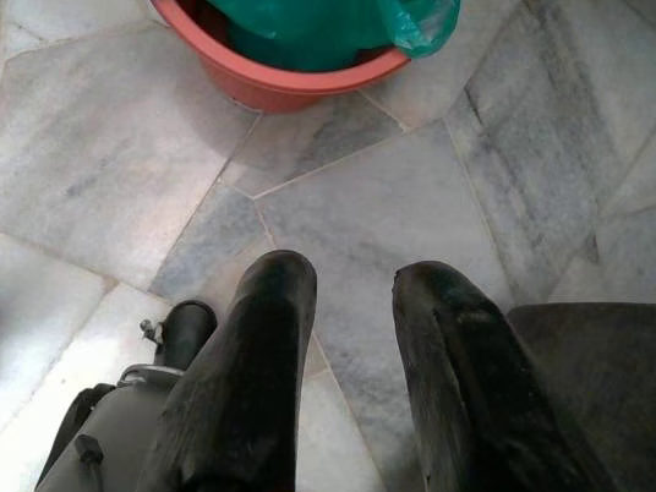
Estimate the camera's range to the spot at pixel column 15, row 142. 57.8 centimetres
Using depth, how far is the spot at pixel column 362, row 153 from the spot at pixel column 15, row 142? 43.3 centimetres
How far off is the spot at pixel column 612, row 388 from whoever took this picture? 42.7 centimetres
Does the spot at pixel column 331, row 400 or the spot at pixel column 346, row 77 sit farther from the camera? The spot at pixel column 331, row 400
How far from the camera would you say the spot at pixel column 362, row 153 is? 66.3 centimetres
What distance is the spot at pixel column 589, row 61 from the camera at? 74.3 centimetres
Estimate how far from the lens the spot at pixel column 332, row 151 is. 65.5 centimetres
